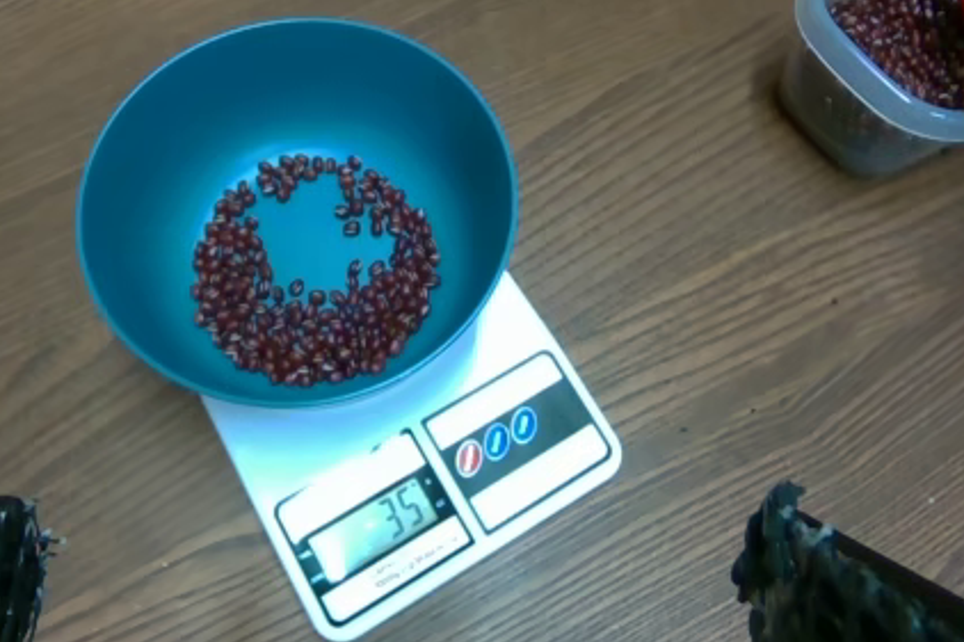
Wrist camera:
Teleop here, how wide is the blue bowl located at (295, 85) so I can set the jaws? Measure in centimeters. approx. 16.5 cm
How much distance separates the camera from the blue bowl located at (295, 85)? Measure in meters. approx. 0.338 m
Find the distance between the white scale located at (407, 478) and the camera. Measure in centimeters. approx. 32.0 cm
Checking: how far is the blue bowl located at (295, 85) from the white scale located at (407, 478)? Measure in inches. approx. 7.2 in
